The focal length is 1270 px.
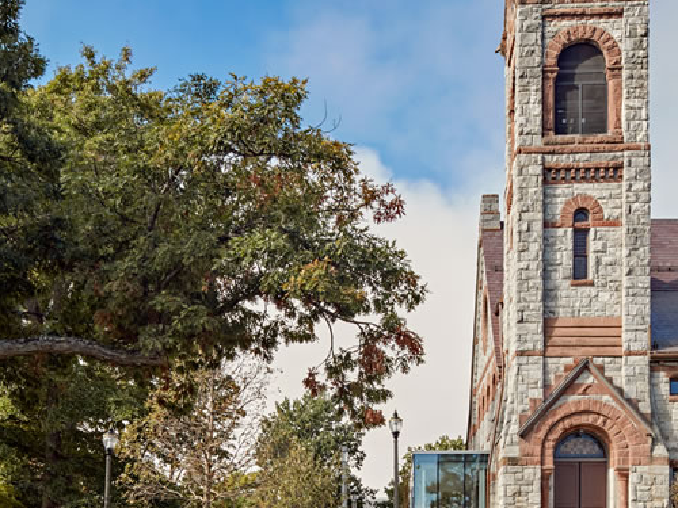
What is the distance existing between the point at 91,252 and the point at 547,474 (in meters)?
21.8

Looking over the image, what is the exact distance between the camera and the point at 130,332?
64.4 feet

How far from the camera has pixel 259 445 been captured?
3168 centimetres

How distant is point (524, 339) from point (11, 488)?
696 inches

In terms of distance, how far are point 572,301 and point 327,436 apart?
137ft

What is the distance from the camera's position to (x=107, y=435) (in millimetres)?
34340

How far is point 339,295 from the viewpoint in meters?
17.8

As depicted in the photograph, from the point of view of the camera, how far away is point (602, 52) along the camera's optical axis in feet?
130

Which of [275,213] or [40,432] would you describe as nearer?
[275,213]

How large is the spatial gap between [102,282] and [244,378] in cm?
1507

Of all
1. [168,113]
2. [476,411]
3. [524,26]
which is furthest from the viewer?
[476,411]

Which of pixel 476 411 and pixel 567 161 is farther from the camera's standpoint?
pixel 476 411

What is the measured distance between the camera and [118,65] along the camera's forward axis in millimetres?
42816

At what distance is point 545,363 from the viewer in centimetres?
3831

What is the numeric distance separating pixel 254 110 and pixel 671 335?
2438 centimetres

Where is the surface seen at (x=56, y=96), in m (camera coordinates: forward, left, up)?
(40.00, 8.77, 4.90)

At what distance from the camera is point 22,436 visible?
4037 centimetres

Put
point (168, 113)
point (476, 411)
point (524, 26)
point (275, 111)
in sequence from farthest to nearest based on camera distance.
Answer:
point (476, 411) → point (524, 26) → point (168, 113) → point (275, 111)

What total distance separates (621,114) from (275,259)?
76.4ft

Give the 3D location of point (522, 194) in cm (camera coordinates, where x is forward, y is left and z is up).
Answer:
(3898, -568, 184)

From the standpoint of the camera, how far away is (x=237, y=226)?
19.8m

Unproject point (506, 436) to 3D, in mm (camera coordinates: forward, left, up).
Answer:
(38238, -5069, -5534)

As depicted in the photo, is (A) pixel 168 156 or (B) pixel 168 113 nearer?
(A) pixel 168 156
